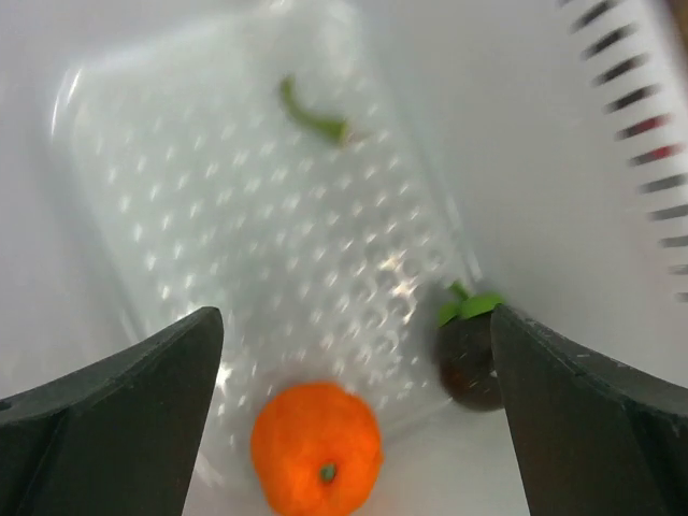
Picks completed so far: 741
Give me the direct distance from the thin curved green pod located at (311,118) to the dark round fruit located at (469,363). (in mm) My estimate is 177 millimetres.
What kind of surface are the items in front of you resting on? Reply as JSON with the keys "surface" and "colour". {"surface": "bottom of a plastic bin with a dimpled texture", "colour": "white"}
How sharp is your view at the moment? The view is rather soft and blurry, with little fine detail.
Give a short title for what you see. Produce in a Pale Bin
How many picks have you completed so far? I have completed 741 picks so far.
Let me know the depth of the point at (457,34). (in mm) Its depth is about 235 millimetres.
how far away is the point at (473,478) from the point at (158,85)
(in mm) I get 316 millimetres.
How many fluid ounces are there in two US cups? There are 16 US fluid ounces in two US cups.
